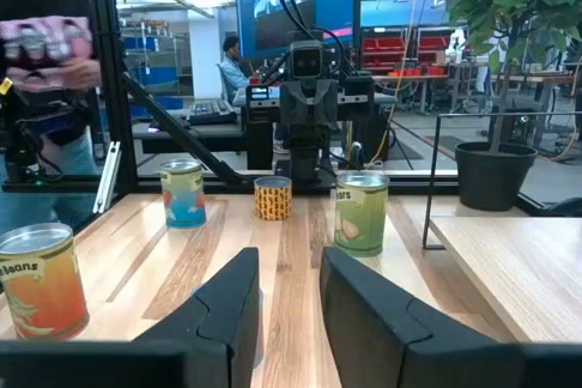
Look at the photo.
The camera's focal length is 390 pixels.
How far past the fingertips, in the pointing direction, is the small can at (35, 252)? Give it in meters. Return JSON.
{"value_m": 0.202}
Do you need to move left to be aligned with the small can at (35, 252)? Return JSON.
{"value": true}
